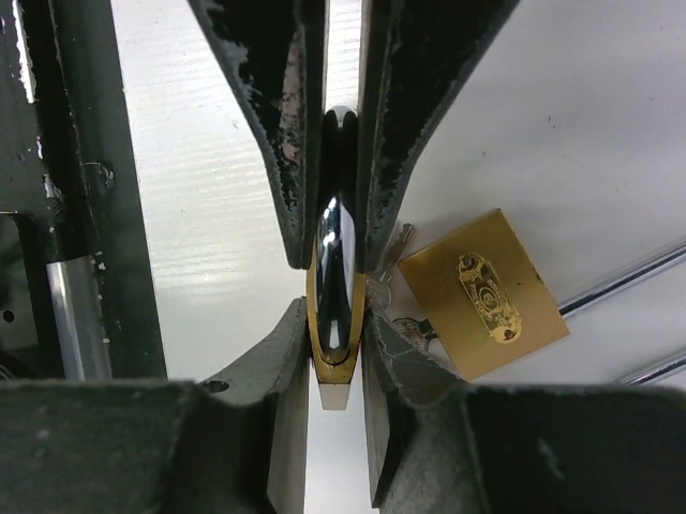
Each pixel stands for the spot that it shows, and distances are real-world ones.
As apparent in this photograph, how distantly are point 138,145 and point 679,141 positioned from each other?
0.737 ft

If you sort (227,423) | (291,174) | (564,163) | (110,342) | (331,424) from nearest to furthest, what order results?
1. (227,423)
2. (291,174)
3. (564,163)
4. (331,424)
5. (110,342)

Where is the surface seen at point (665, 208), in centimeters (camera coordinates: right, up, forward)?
(12.4, 1.9, 16.0)

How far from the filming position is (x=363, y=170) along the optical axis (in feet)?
0.262

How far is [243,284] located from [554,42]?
162mm

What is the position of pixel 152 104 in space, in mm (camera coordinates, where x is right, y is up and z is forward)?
(-87, 70, 189)

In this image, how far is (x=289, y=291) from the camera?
189 mm

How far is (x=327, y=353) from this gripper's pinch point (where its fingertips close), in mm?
44

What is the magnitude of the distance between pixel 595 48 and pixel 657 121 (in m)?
0.036

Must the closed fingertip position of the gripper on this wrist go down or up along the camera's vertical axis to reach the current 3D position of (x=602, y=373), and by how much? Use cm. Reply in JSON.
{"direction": "down", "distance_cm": 3.0}

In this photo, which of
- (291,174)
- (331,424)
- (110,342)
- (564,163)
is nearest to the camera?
(291,174)

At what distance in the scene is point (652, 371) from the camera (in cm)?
16.7

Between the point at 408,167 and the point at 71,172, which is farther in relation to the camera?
the point at 71,172

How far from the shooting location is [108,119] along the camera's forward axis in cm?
21.1

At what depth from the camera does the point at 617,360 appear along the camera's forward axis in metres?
0.169

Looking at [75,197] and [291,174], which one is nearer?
[291,174]

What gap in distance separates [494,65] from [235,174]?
4.60 inches

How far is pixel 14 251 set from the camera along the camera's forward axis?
198 mm

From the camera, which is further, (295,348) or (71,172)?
(71,172)

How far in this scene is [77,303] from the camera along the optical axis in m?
0.213

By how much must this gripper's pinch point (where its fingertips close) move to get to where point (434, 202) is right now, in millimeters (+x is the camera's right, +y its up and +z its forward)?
(40, 40, 24)

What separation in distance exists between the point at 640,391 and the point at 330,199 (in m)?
0.066

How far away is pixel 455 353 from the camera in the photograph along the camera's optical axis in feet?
0.541

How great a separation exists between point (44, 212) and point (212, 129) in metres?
0.096

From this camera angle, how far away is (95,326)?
222mm

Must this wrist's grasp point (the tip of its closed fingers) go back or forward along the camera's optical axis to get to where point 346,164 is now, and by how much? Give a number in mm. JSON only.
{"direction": "back", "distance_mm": 61}

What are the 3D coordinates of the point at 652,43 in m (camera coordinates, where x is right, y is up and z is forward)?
(0.115, 0.080, 0.154)
